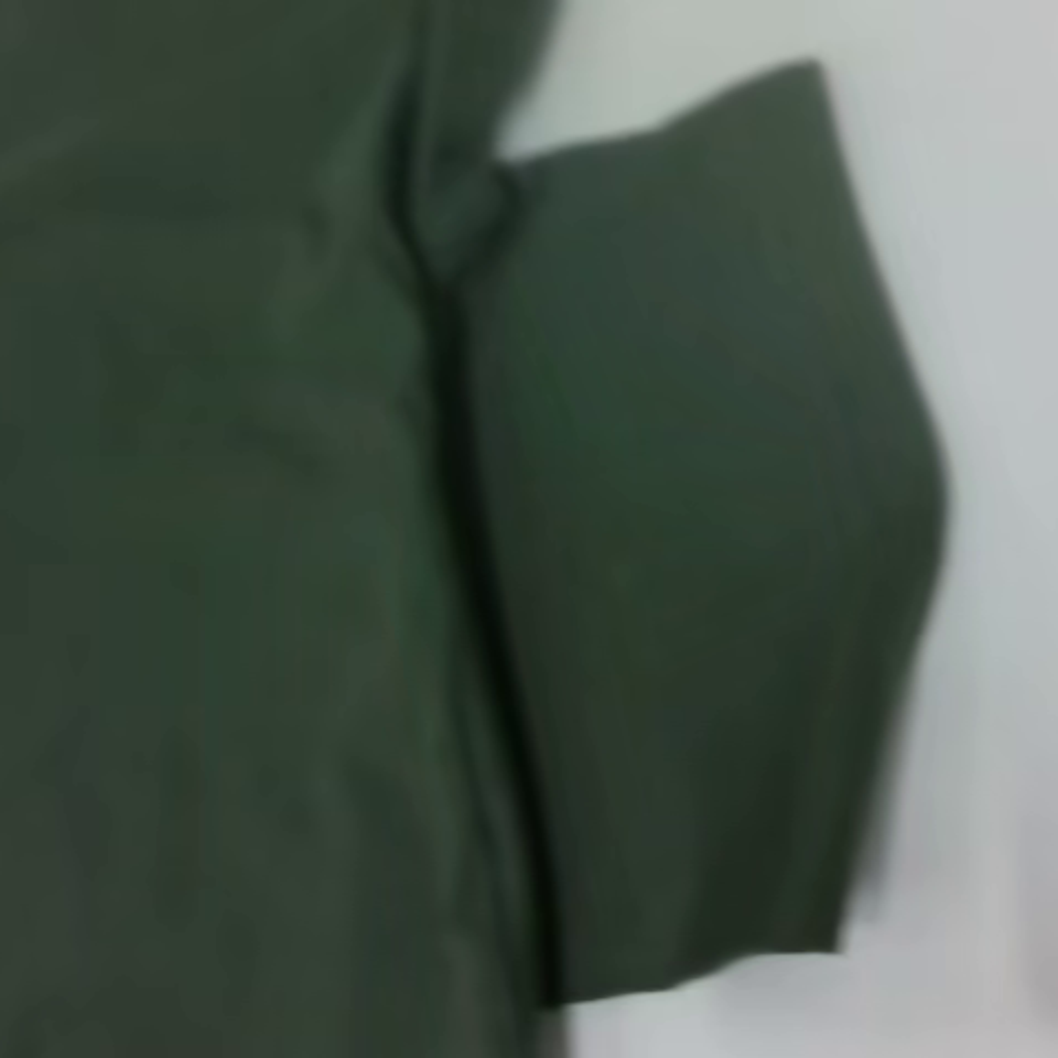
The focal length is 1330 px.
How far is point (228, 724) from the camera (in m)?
0.330
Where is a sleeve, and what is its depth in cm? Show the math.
Position in the image: (713, 483)
Edge pixels: (494, 561), (943, 497)
Apparent size = √((943 - 494)² + (561 - 497)²) = 454 px
True size ≈ 9.4 cm
Distance = focal length · true size / apparent size = 1330 · 9.4 / 454 = 27.5 cm
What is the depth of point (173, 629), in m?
0.345
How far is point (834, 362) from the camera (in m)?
0.272
